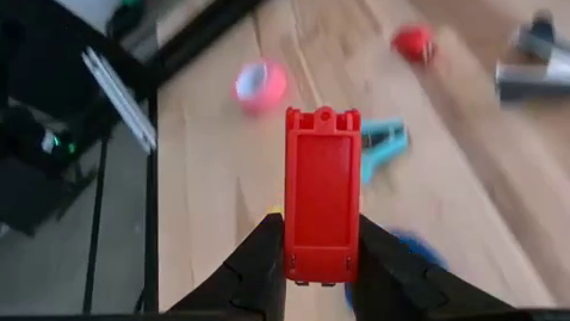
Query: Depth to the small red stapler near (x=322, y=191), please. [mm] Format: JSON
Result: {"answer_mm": 89}
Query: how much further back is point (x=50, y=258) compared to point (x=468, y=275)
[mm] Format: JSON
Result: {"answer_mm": 2293}
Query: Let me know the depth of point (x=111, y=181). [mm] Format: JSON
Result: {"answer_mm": 2479}
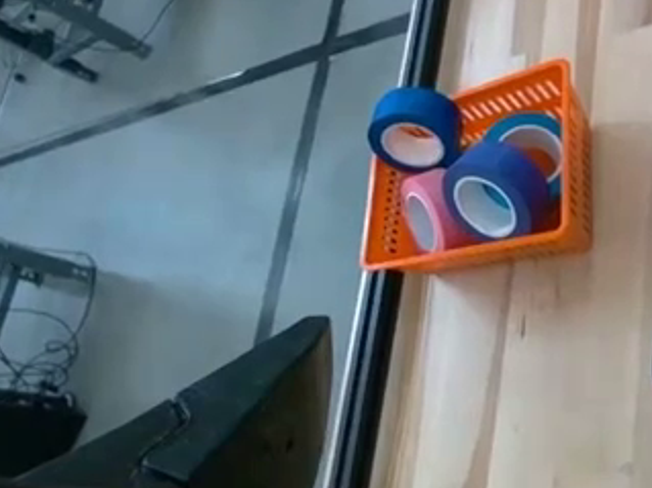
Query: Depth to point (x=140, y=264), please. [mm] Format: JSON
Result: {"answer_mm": 2749}
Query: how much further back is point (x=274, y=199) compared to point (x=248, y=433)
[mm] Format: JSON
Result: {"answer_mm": 2125}
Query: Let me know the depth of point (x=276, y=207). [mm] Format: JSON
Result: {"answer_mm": 2177}
